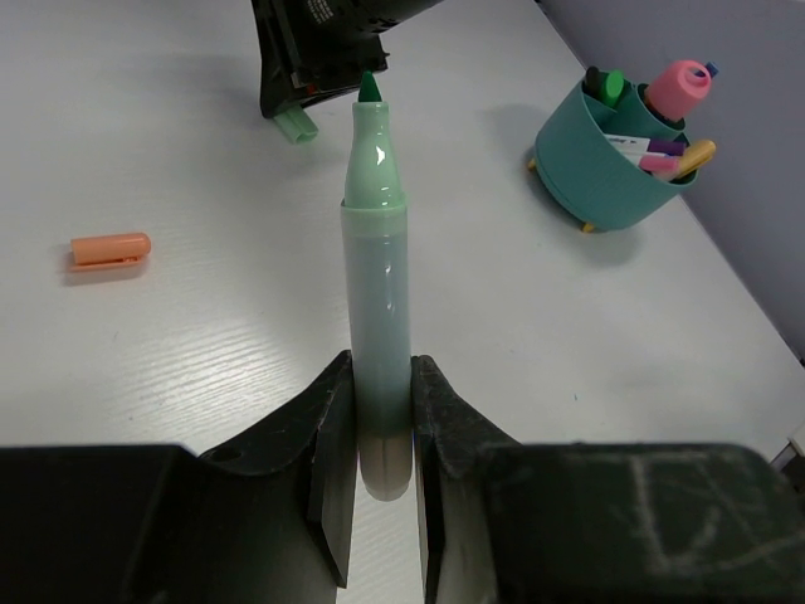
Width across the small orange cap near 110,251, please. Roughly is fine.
0.02m.
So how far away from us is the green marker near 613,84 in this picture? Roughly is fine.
0.44m.
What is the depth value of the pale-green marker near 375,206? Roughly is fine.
0.10m.
